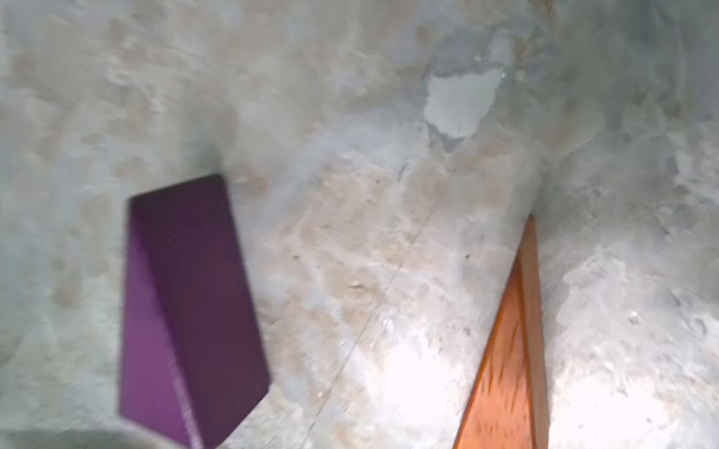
I need to know which is nearer the camera, point (x=450, y=71) or point (x=102, y=338).
=> Point (x=450, y=71)
Which is at a greater distance from the camera, point (x=361, y=421) or point (x=557, y=84)?
=> Point (x=361, y=421)
the camera and point (x=169, y=69) more than 30 centimeters apart? Return a boolean.
=> False
Camera-to-point (x=450, y=179) range? Measure in cm.
=> 11.4 centimeters
Estimate depth: point (x=229, y=91). Measure in cm.
=> 12.9 centimeters
